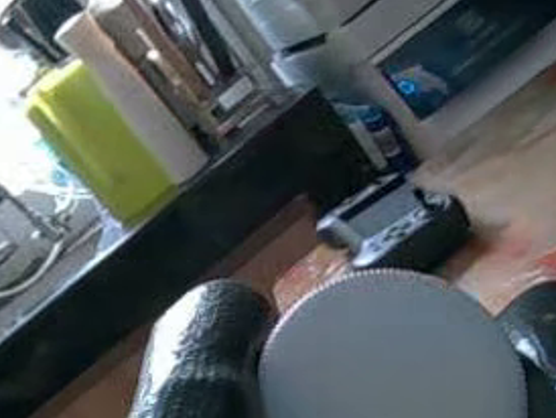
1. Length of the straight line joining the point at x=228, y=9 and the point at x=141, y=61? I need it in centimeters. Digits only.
16.2
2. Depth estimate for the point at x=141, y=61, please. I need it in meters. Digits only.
1.047
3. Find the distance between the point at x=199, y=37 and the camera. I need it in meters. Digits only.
1.051
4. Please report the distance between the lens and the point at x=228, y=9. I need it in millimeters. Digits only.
1138
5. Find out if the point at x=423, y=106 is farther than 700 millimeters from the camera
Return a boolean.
True
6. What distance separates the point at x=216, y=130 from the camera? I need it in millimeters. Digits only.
1071
